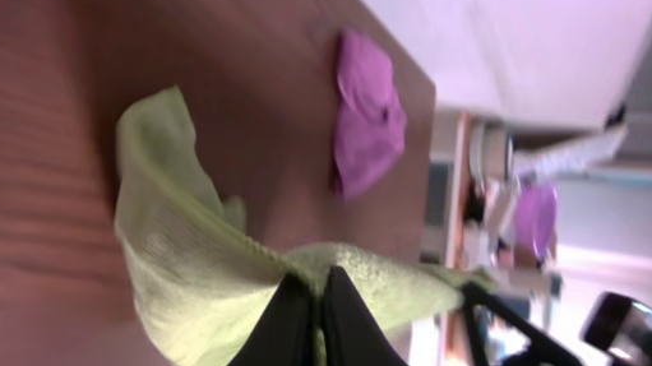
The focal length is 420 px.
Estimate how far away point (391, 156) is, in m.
0.637
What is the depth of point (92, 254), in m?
0.260
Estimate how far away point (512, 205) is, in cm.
123.2
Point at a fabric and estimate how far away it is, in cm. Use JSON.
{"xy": [370, 134], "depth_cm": 57.5}
